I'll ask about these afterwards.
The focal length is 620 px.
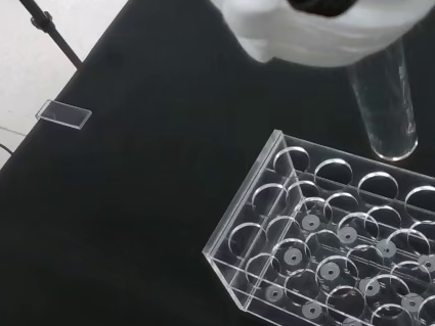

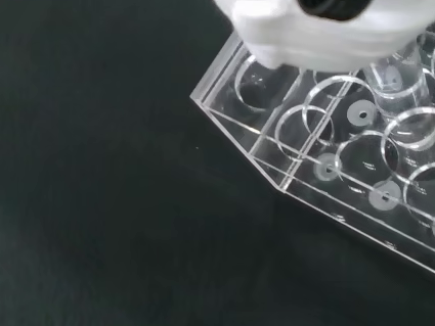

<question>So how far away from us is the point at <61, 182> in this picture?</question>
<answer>Roughly 0.287 m from the viewpoint.</answer>
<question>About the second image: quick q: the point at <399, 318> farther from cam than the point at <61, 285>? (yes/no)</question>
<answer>No.</answer>
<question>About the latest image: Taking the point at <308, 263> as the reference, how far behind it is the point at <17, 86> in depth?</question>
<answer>0.102 m behind.</answer>
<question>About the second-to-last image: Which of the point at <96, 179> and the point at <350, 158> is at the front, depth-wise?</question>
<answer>The point at <350, 158>.</answer>
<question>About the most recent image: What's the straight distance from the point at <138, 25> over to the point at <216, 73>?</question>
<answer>approx 0.141 m</answer>
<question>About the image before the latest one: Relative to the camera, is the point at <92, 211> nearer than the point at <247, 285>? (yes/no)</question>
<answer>No.</answer>
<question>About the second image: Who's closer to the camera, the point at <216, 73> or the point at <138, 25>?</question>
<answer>That would be the point at <216, 73>.</answer>
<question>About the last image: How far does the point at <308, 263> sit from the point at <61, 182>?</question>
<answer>Approximately 0.124 m.</answer>
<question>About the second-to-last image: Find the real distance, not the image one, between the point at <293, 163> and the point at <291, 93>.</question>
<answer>Close to 0.085 m.</answer>
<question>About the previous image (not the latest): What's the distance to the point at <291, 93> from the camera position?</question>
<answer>About 0.444 m.</answer>
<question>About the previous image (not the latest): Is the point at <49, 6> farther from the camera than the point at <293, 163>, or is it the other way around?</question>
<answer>The point at <49, 6> is the farther one.</answer>
